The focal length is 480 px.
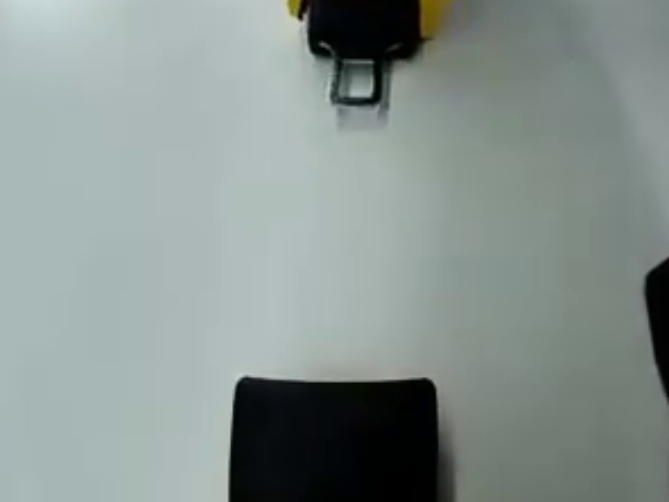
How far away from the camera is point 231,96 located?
0.679 feet

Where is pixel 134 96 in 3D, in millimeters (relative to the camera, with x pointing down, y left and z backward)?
(-79, 99, -217)

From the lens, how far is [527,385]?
0.444 feet

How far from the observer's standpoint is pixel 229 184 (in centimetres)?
18.2

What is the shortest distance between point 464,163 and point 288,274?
79 millimetres

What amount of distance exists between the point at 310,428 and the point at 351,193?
0.095m

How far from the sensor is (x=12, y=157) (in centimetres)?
20.9

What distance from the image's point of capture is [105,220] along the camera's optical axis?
0.180 meters

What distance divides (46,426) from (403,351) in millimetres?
128

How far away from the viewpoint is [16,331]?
0.523 ft

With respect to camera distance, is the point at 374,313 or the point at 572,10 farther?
the point at 572,10

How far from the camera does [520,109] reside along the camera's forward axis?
19.0 centimetres

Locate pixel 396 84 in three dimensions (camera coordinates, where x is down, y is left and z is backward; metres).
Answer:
(-0.073, -0.027, -0.201)

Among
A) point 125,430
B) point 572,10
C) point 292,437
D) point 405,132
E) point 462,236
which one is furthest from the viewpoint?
point 572,10

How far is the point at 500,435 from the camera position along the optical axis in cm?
12.9

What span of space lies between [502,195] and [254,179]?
94 mm

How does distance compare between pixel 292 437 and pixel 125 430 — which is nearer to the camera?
pixel 292 437

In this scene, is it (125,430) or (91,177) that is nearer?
(125,430)

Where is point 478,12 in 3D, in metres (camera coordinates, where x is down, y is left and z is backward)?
(-0.129, -0.077, -0.227)

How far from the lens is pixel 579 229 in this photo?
16.0 centimetres

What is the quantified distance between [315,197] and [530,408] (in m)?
0.104

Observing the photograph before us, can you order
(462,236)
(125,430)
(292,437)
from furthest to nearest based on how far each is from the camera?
1. (462,236)
2. (125,430)
3. (292,437)

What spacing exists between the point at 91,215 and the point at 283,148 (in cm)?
8.5
